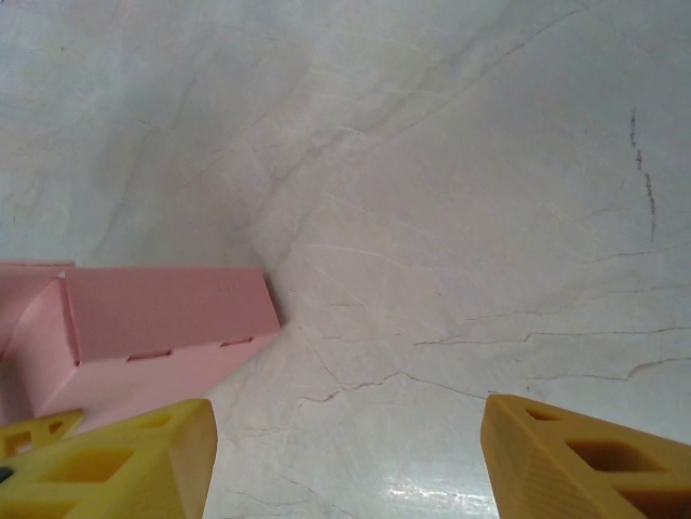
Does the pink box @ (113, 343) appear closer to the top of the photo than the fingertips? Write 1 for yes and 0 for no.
1
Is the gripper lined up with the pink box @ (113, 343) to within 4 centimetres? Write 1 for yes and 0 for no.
0
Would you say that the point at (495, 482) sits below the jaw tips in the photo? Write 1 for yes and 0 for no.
1
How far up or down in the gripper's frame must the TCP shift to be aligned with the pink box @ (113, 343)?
down: 1.2 inches
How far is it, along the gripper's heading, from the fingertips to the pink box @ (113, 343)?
2.6 inches
